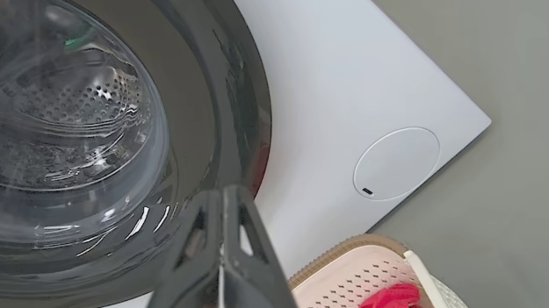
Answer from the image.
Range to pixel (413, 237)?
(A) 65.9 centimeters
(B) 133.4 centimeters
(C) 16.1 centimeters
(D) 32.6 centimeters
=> A
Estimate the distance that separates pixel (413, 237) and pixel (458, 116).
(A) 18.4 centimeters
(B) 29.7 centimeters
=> A
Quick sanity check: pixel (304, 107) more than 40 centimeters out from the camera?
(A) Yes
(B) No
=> A
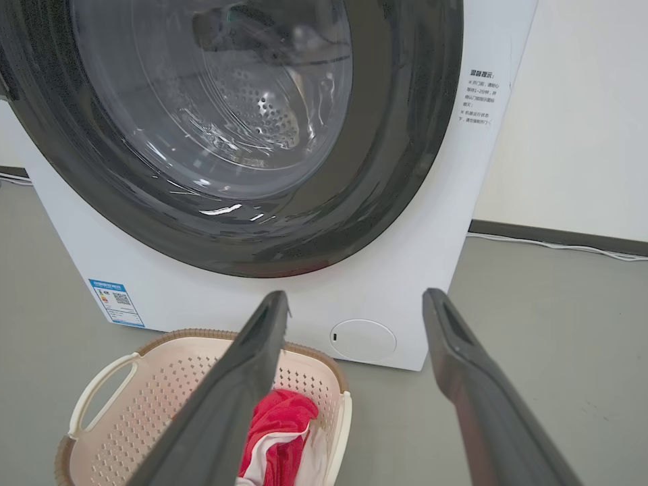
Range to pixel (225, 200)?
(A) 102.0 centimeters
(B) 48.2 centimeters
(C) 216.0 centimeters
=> B
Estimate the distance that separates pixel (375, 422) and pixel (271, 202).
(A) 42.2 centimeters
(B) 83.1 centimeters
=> A
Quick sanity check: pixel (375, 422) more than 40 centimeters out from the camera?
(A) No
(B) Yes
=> B
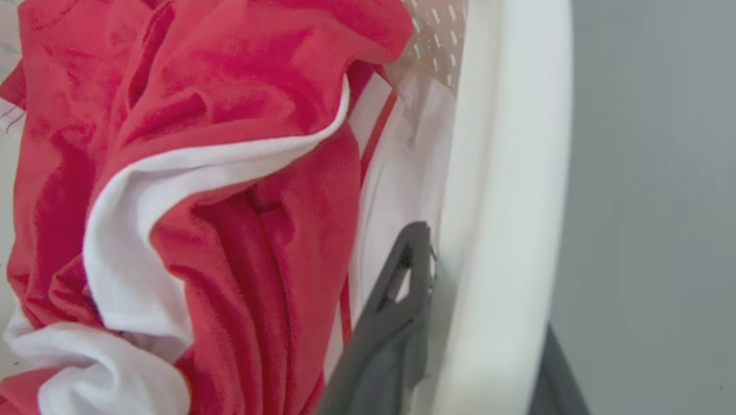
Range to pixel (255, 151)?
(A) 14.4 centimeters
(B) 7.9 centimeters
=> A
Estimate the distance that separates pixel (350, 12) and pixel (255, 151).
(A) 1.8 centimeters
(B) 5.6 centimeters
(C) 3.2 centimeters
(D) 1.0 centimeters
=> B
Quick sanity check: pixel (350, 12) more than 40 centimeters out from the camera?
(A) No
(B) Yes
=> A
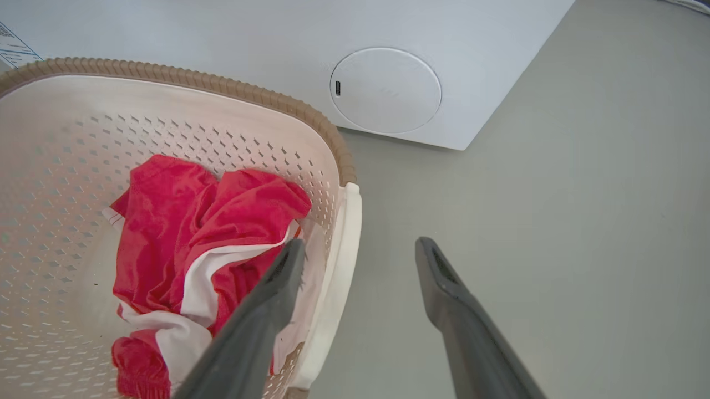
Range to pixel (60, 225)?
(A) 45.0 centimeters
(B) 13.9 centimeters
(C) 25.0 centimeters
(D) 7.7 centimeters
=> C
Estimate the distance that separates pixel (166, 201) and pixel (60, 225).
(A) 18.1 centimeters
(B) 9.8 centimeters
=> B
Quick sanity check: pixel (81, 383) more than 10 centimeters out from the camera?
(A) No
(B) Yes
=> B
